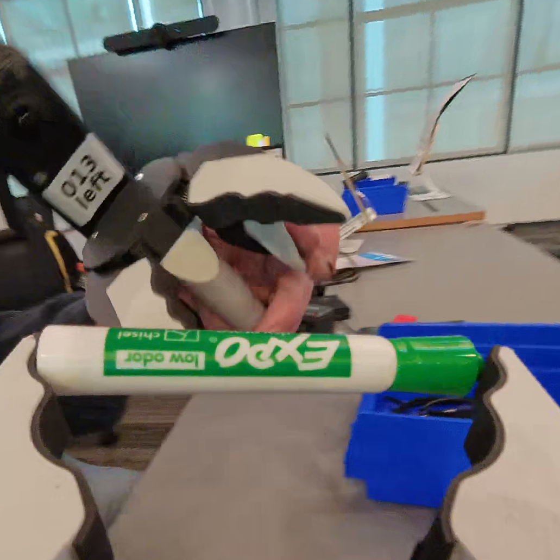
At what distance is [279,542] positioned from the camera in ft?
1.101

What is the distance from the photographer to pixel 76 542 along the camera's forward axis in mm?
59

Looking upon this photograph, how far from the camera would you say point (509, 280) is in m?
1.028

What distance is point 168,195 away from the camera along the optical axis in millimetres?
226

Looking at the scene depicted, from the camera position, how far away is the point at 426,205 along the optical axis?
2.147 metres

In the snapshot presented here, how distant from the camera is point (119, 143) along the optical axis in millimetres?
3899

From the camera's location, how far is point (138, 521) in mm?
374

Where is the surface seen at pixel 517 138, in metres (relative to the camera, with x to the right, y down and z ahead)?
(2.409, -1.355, 4.969)

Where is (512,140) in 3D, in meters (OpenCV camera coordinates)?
(2.366, -1.335, 4.986)

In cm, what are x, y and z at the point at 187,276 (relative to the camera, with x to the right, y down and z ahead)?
(-4.8, 0.1, 22.8)

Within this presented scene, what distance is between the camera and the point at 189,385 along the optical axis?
0.111 m

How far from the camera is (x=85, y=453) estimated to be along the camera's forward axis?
5.526 feet
